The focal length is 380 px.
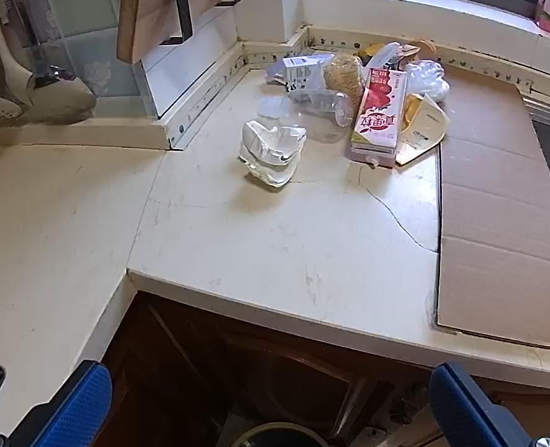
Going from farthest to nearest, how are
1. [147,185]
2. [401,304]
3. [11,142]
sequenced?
[11,142], [147,185], [401,304]

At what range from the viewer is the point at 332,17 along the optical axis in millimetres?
625

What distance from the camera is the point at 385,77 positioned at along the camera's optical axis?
44.6cm

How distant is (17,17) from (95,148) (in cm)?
23.0

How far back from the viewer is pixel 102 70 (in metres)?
0.42

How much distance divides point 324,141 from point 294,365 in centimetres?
27.5

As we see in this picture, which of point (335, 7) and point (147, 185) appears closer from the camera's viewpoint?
point (147, 185)

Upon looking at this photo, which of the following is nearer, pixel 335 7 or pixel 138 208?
pixel 138 208

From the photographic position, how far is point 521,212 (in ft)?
1.18

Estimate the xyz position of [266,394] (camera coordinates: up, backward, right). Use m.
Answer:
(-0.295, -0.614, -0.015)

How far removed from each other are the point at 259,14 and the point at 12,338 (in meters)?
0.58

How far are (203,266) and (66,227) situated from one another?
0.19 m

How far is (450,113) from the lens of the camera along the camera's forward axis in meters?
0.49

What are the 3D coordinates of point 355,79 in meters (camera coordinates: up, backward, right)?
(0.178, -0.440, 0.099)

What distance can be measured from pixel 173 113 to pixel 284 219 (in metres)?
0.22

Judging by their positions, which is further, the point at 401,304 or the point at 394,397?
the point at 394,397

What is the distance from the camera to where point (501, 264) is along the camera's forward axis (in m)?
0.32

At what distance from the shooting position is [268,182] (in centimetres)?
40.7

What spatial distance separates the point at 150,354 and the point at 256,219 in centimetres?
25.2

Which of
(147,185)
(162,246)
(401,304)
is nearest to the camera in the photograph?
(401,304)

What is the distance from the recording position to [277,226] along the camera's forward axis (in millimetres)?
379

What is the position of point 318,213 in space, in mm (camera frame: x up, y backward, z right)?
(10, -387, 44)

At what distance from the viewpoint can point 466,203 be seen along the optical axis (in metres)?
0.37
